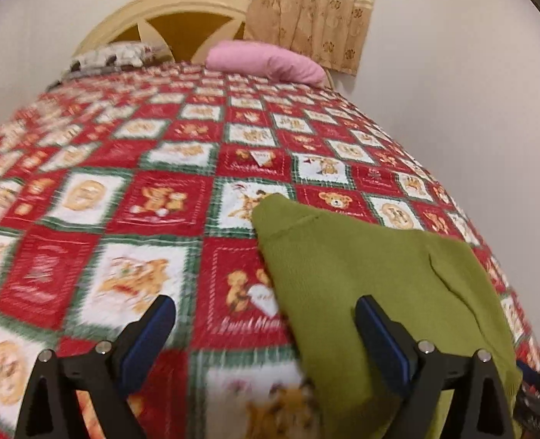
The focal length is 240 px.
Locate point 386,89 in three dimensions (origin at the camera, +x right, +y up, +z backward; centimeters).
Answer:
(89.5, 100.9, -144.8)

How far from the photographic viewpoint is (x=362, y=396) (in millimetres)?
83

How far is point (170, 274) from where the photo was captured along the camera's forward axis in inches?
6.15

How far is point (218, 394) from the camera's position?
0.102m

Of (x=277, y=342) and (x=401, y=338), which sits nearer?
(x=401, y=338)

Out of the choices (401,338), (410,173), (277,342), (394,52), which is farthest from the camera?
(394,52)

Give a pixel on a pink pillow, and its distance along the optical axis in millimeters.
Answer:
[267,63], 849 millimeters

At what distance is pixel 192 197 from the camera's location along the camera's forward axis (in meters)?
0.223

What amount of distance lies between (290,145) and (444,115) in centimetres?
147.1

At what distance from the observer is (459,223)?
32.7 cm

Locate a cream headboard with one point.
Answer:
[163,16]

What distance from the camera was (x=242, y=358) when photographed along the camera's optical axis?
0.403 ft

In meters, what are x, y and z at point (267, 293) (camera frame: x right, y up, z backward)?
(-0.001, -0.052, -0.163)

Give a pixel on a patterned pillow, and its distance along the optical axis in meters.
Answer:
[116, 57], 0.782 meters

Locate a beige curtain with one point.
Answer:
(309,12)

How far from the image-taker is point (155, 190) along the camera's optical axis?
0.221 metres

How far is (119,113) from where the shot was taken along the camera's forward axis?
1.238 feet

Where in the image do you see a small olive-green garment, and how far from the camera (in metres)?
(371, 278), 0.144 metres

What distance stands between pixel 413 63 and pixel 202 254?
6.767 ft

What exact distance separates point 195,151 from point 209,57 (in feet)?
2.699

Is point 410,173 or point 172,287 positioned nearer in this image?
point 172,287

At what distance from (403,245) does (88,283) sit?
25.2 cm
